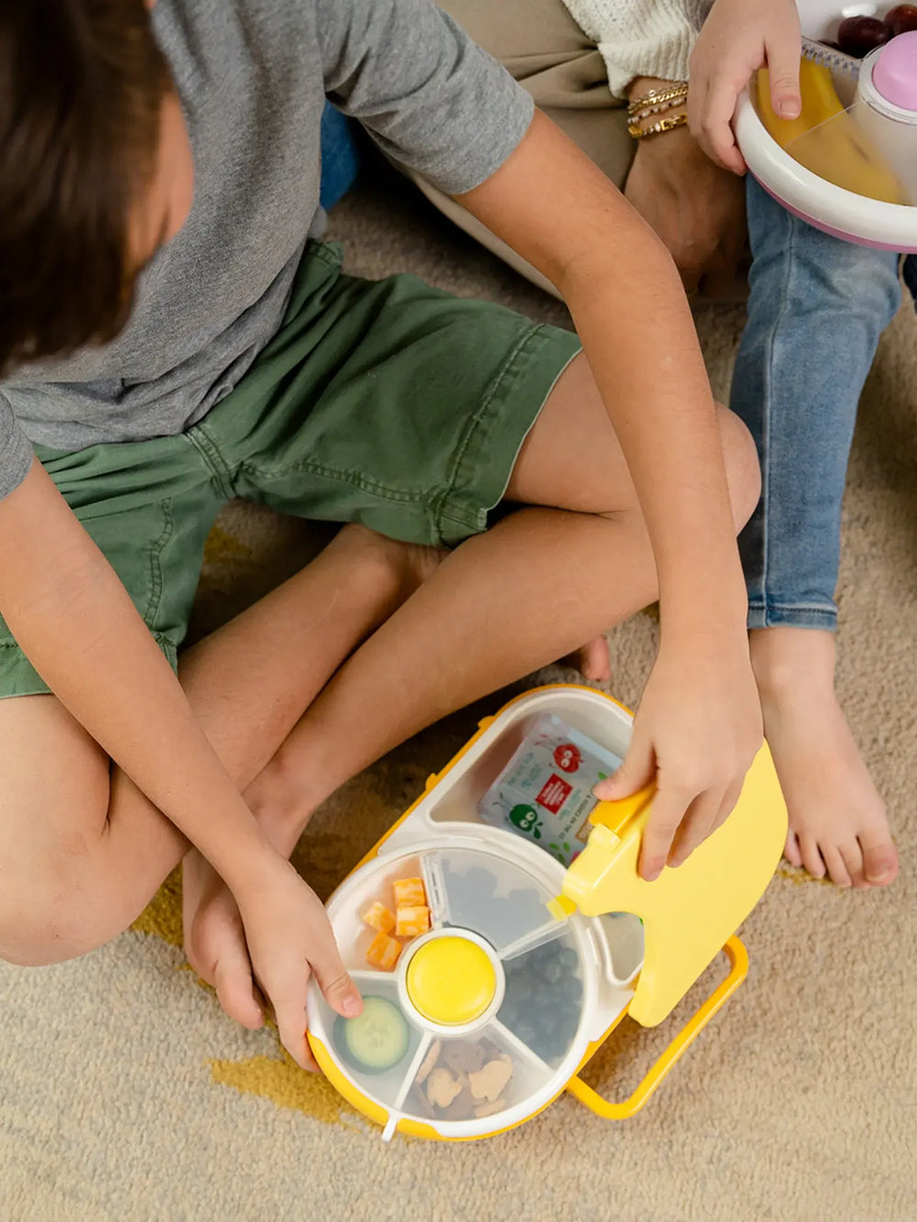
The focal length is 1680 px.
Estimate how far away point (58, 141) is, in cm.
64.4
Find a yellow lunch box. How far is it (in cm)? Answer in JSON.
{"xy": [528, 941], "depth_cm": 95.3}
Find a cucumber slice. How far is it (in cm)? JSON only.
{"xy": [374, 1037], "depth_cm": 93.5}
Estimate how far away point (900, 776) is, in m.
1.075
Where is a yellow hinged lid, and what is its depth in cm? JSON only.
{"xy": [681, 890], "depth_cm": 92.7}
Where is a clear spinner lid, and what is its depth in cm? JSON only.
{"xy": [457, 986], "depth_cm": 93.3}
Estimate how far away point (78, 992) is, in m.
1.009
